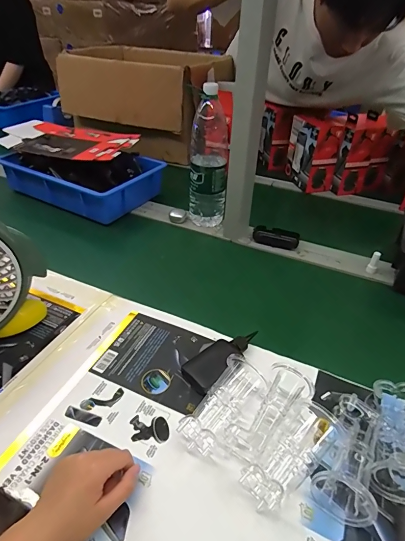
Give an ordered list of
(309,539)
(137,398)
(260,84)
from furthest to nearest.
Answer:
1. (260,84)
2. (137,398)
3. (309,539)

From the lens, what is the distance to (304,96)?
997 mm

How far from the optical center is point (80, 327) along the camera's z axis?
1.993 ft

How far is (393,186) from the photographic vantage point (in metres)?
1.129

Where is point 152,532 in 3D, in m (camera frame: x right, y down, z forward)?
(-0.054, 0.285, 0.383)

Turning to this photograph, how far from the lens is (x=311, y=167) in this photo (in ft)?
3.486

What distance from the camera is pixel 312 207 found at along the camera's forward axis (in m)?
1.133

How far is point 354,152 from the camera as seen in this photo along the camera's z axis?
1033 mm

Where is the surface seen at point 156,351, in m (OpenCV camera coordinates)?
(-0.076, 0.132, 0.573)

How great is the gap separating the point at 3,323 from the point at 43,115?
1224 millimetres

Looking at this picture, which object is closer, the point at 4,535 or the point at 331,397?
the point at 4,535

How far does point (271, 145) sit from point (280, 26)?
0.363 meters

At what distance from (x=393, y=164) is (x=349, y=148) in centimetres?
19.7

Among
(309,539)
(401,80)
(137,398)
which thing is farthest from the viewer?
(401,80)

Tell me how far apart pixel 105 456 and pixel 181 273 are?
1.846ft

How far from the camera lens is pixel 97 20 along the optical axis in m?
2.145

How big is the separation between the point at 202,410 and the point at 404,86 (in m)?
0.855

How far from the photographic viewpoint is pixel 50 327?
0.607 m

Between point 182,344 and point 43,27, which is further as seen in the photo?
point 43,27

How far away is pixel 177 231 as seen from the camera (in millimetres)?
882

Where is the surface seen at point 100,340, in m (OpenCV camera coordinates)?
(-0.171, 0.118, 0.587)

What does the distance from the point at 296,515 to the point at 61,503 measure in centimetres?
25.6

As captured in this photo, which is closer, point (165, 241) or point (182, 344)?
point (182, 344)
